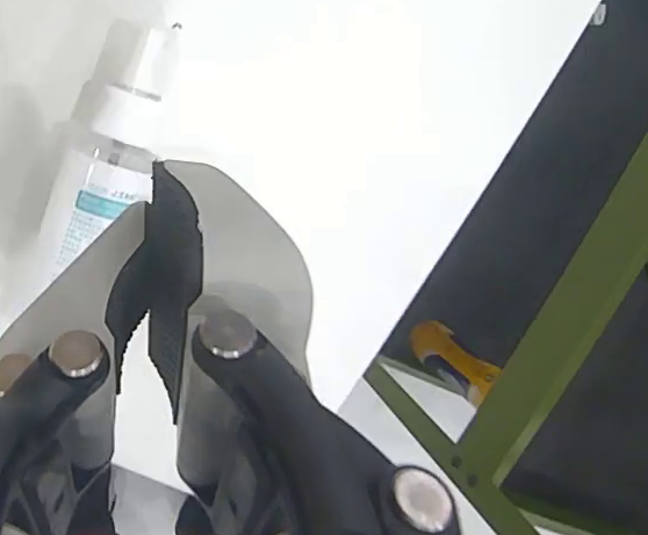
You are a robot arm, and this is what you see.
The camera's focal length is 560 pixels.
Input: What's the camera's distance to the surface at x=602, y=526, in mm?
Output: 709 mm
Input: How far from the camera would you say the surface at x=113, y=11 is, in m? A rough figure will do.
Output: 0.21 m
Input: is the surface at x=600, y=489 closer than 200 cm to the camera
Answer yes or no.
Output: Yes
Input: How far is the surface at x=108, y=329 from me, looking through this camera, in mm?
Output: 92 mm
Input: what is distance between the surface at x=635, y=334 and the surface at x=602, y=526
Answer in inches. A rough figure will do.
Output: 9 in
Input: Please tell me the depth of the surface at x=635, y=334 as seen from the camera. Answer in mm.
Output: 640 mm
